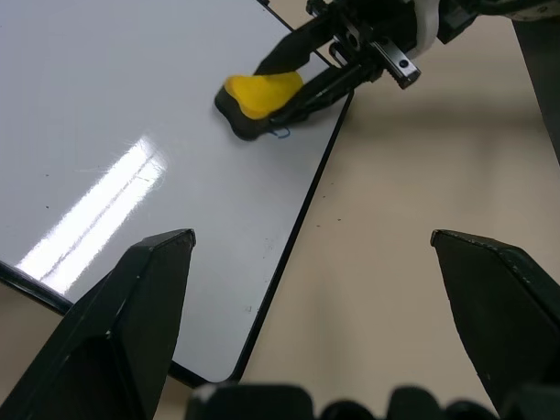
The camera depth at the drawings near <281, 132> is 0.24 meters.
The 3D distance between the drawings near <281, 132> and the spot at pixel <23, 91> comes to 0.14 meters.
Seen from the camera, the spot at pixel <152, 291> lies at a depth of 0.07 meters.
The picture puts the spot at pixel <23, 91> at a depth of 0.16 meters.
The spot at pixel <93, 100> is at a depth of 0.18 meters.
